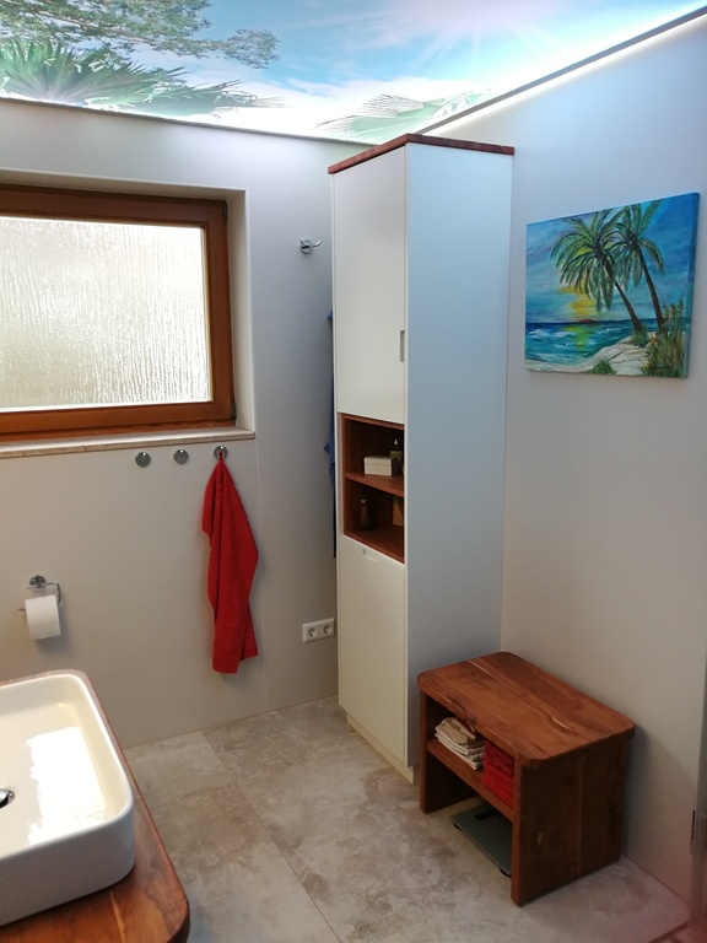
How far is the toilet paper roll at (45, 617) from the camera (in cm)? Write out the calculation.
Endpoints: (40, 595), (45, 639)
Physical size ≈ 15.2 cm
Size in the image = √((45 - 40)² + (639 - 595)²) = 44 px
Focal length ≈ 730 px
Depth = focal length × physical size / size in the image = 730 × 15.2 / 44 = 252.2 cm
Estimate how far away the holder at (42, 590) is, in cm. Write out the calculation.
Endpoints: (19, 609), (59, 584)
Physical size ≈ 16.5 cm
Size in the image = √((59 - 19)² + (609 - 584)²) = 47 px
Depth = focal length × physical size / size in the image = 730 × 16.5 / 47 = 256.3 cm
